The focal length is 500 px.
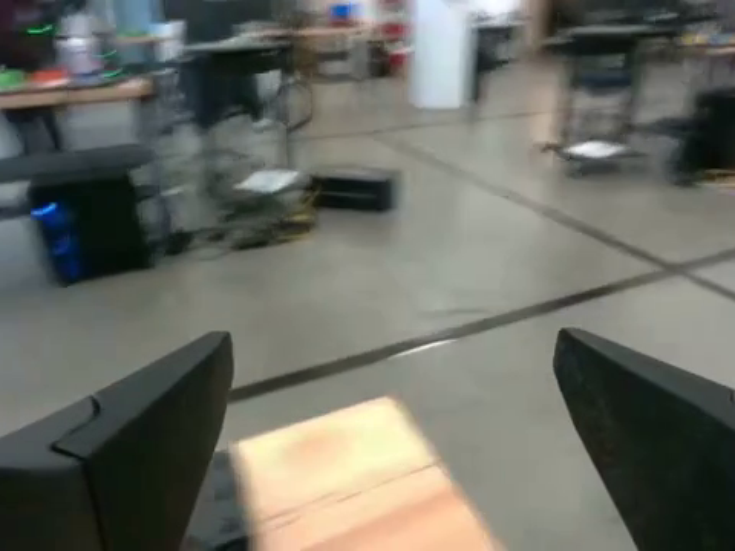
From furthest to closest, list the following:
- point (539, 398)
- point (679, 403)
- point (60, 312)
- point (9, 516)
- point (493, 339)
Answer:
point (60, 312) → point (493, 339) → point (539, 398) → point (679, 403) → point (9, 516)

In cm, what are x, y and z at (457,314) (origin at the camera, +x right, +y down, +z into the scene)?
(28.3, 12.3, 159.3)

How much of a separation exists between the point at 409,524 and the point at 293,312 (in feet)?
4.650

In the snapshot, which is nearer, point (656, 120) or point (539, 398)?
point (539, 398)

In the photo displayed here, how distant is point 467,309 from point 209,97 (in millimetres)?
1949

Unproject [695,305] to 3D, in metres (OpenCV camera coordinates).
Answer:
(1.009, 0.092, 1.542)

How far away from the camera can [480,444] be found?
3.762ft

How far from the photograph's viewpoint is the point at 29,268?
6.463ft

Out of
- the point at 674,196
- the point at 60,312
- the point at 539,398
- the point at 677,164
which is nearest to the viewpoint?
the point at 539,398

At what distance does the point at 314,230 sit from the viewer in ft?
6.983

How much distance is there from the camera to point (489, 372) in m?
1.336

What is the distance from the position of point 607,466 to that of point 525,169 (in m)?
2.767

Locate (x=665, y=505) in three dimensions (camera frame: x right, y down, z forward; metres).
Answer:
(0.046, 0.035, 0.077)

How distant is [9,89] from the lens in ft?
6.533

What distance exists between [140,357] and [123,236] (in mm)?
749

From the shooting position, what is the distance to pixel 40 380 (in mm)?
1429

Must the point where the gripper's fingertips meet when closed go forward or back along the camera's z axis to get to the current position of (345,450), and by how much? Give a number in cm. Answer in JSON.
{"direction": "forward", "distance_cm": 17.0}

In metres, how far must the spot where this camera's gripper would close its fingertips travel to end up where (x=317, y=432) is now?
0.200

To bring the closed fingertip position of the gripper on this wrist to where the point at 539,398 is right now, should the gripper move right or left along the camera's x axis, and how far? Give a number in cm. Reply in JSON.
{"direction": "right", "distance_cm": 42.4}

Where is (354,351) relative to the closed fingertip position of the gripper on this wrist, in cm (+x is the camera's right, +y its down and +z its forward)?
(-4.7, 20.4, 136.0)

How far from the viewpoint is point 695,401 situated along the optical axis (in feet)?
0.236

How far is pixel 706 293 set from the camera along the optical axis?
5.245 ft

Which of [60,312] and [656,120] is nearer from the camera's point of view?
[60,312]

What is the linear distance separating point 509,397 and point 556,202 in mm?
1308

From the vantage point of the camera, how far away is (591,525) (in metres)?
0.995

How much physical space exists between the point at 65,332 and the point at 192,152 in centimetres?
154.1

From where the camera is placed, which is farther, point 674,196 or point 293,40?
point 293,40
